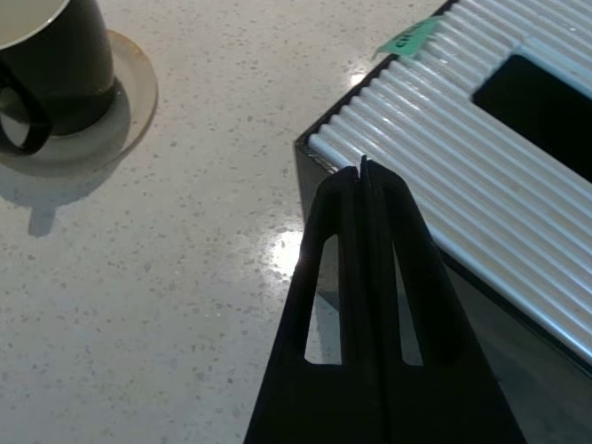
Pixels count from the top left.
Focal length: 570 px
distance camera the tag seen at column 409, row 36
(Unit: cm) 19.5
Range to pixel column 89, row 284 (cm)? 32.7
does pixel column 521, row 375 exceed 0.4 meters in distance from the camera no
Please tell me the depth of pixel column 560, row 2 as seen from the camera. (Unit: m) 0.201
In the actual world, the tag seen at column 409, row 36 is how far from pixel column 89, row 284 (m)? 0.227
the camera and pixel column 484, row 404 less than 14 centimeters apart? yes
